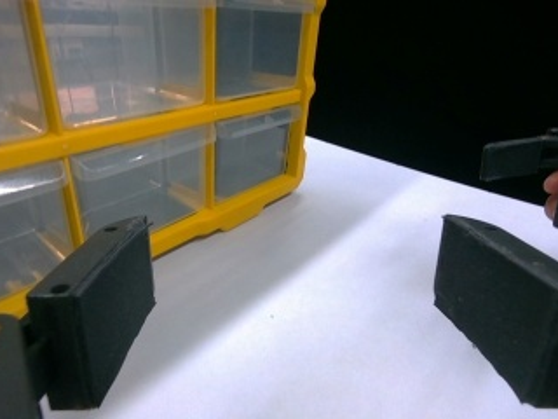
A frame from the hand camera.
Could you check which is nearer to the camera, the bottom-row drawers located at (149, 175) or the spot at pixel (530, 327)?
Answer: spot at pixel (530, 327)
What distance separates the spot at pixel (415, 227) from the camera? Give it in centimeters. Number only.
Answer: 41
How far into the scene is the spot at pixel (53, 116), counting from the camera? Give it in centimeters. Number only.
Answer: 21
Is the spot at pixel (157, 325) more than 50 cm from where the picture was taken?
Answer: no
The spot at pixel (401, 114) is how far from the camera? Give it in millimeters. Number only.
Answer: 1100
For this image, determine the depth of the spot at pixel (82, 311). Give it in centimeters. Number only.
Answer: 6
